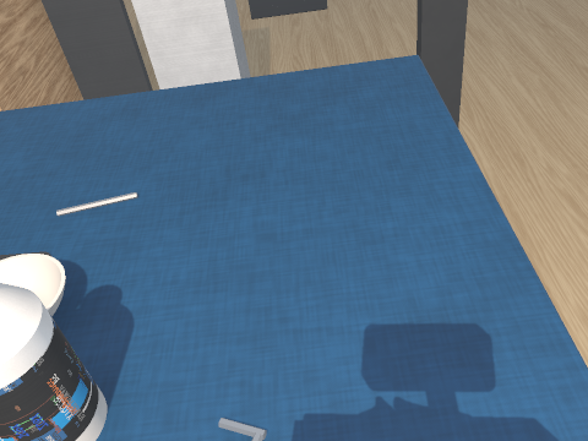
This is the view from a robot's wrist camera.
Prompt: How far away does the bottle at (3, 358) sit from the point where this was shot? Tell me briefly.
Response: 265 millimeters from the camera.

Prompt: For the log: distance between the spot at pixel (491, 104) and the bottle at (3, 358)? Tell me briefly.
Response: About 2157 millimeters, straight-line.

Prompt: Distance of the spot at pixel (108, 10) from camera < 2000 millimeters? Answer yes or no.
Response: yes

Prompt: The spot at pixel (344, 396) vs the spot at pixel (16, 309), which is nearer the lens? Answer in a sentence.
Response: The spot at pixel (16, 309) is closest.

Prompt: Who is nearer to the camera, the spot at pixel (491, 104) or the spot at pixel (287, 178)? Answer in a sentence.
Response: The spot at pixel (287, 178) is the nearer one.

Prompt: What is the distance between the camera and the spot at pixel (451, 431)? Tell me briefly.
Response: 305 millimeters, roughly.

